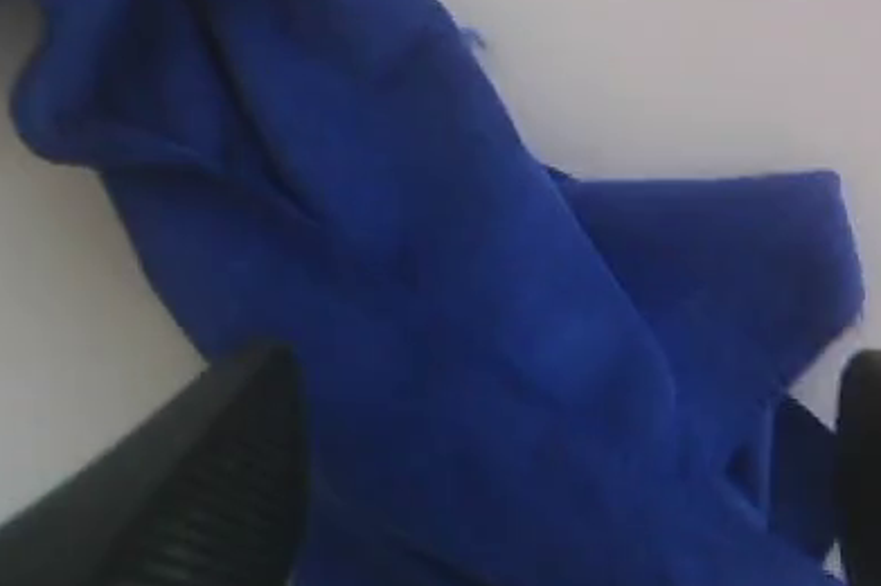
Prompt: how far in front of the tool tip is the blue towel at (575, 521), along the approach
Give it in cm. A rough figure will do. Leave out the unit.
Response: 13

Prompt: Operator here: in the gripper camera, should I jog up or down to aim at the blue towel?
Response: down

